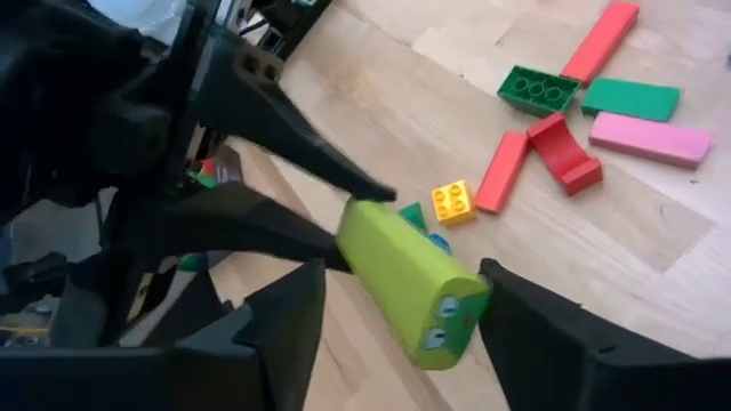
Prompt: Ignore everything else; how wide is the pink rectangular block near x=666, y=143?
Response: About 0.026 m, judging by the image.

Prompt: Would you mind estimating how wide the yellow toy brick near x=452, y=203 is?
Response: Best guess: 0.036 m.

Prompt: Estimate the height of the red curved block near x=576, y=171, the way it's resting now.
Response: It stands 0.030 m high.

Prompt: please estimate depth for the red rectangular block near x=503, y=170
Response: About 0.331 m from the camera.

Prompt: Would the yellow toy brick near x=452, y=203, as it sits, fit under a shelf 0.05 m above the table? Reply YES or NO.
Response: YES.

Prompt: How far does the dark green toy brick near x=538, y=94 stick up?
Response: It's 0.023 m tall.

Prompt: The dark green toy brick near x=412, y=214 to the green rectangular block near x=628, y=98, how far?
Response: About 0.205 m apart.

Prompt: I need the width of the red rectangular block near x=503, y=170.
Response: It measures about 0.026 m.

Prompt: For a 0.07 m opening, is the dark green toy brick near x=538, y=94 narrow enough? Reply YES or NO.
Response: YES.

